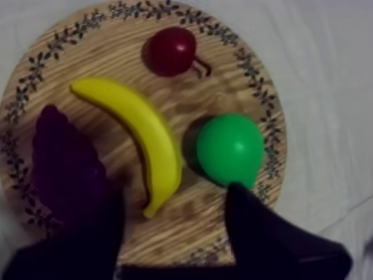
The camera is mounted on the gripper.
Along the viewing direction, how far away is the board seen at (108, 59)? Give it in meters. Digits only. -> 0.296
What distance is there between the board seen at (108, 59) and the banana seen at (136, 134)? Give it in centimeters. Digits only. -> 9.4
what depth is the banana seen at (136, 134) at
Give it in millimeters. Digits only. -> 271
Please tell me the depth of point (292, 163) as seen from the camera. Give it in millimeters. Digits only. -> 361
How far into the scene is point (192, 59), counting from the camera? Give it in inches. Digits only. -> 11.2
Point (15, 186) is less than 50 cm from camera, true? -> Yep
